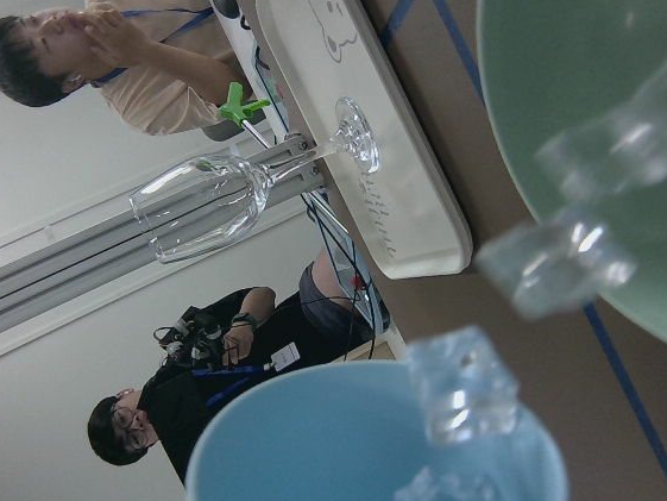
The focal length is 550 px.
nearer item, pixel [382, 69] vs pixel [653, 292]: Pixel [653, 292].
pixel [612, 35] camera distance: 175 mm.
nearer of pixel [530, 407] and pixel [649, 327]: Pixel [649, 327].
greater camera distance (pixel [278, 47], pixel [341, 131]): Pixel [278, 47].
